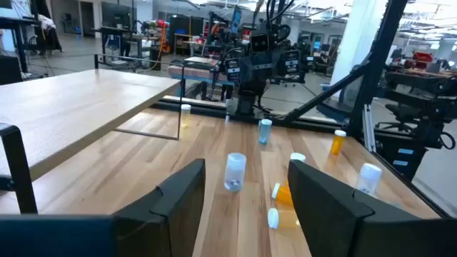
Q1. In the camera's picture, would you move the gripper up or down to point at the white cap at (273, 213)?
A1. down

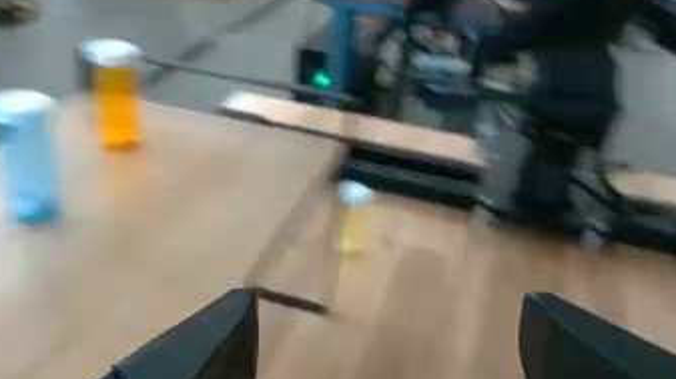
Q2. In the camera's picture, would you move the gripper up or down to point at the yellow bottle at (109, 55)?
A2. up

